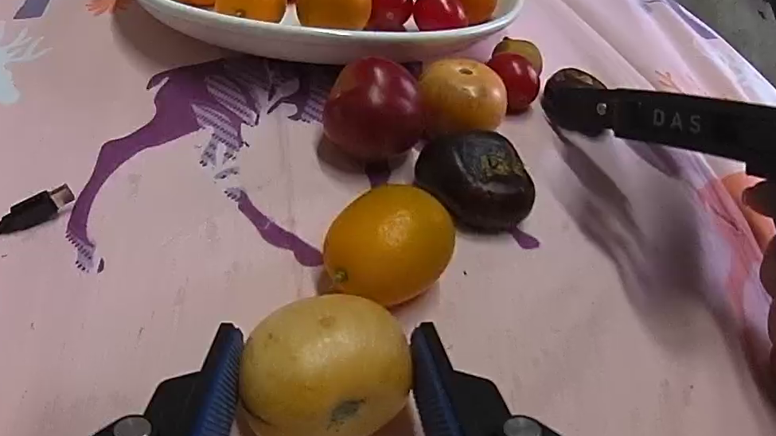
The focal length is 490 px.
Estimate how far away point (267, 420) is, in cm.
10.2
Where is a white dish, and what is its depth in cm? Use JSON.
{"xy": [172, 5], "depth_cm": 20.4}
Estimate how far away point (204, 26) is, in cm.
20.6
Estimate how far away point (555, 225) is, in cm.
18.7
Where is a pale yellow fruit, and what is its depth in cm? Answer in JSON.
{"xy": [327, 375], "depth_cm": 9.9}
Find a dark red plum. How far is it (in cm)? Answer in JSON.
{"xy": [375, 108], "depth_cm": 17.8}
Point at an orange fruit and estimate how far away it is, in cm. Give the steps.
Location: (388, 243)
Endpoints: (329, 228), (450, 260)
Span in the image = √((450 − 329)² + (260 − 228)²) = 125 px
Actual span ≈ 3.9 cm
Depth = focal length × actual span / span in the image = 490 × 3.9 / 125 = 15.3 cm
